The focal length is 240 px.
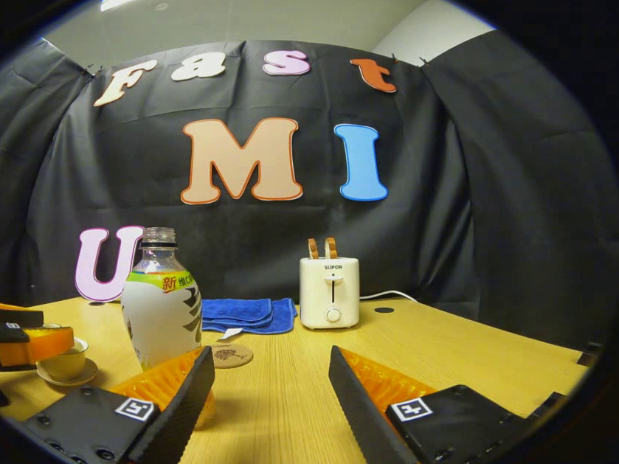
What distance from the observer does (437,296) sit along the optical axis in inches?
27.16

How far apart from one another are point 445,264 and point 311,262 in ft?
1.648

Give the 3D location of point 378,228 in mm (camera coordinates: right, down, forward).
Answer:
(208, -14, 688)

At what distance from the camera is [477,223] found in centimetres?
64.9

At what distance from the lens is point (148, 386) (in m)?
0.068

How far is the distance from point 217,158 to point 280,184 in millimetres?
217

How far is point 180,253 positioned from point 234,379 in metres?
0.518

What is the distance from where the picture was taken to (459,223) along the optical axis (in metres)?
0.680

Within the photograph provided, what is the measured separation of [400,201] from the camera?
69.6 cm

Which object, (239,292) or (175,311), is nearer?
(175,311)

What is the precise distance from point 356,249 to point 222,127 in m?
0.600

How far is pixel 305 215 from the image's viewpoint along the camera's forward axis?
0.677 metres

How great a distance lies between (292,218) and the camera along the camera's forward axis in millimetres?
672

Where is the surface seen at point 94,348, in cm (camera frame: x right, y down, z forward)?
(-36.4, 22.5, 22.9)

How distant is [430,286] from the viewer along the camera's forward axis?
27.03 inches

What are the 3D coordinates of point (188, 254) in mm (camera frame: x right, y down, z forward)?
(-359, 72, 639)

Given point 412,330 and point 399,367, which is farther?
point 412,330

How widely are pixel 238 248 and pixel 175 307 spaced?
0.546m

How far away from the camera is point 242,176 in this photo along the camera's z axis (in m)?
0.655

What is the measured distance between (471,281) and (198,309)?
83.9cm

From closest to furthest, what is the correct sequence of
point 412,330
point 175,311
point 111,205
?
1. point 175,311
2. point 412,330
3. point 111,205

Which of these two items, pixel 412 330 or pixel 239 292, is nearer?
pixel 412 330

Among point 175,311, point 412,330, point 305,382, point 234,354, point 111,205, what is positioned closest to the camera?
point 175,311
